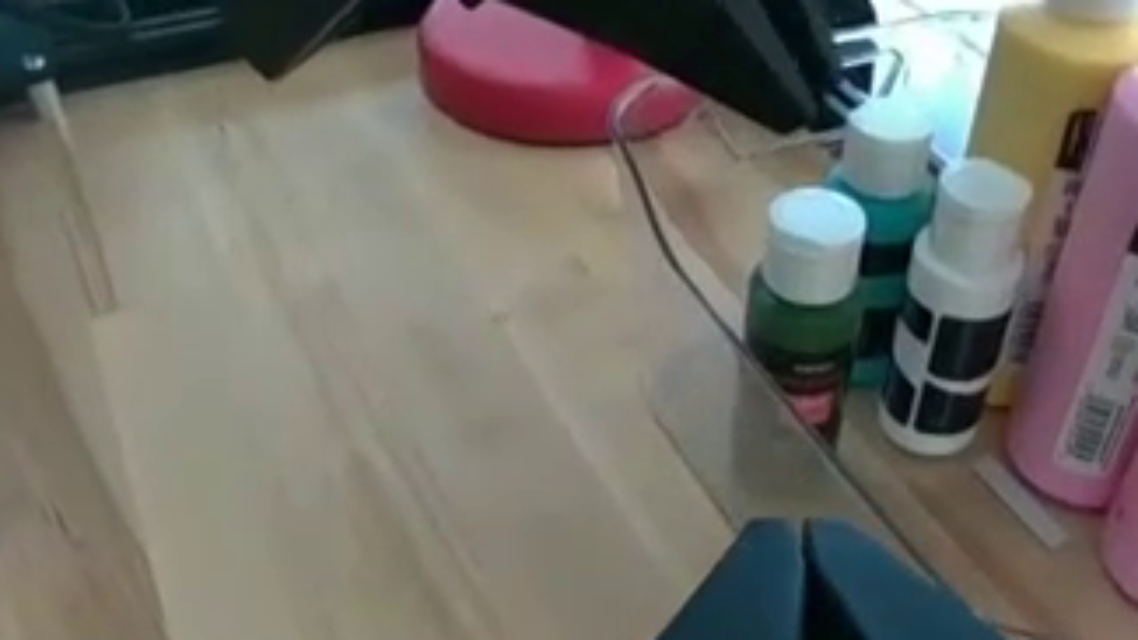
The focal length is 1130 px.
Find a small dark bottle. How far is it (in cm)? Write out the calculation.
Location: (803, 309)
Edges: (789, 403), (824, 189)
Span in the image = √((824 - 789)² + (403 - 189)²) = 217 px
Actual span ≈ 6.4 cm
Depth = focal length × actual span / span in the image = 1130 × 6.4 / 217 = 33.3 cm
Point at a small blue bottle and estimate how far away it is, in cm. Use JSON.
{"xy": [880, 173], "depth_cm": 34.9}
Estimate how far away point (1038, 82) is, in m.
0.319
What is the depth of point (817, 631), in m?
0.083
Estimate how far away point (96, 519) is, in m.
0.346
